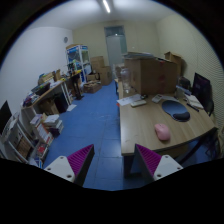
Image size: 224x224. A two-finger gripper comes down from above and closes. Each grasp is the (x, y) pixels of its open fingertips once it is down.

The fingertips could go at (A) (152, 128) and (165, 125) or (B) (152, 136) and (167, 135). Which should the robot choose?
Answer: A

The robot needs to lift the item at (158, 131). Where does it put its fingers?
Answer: [[155, 137], [170, 133]]

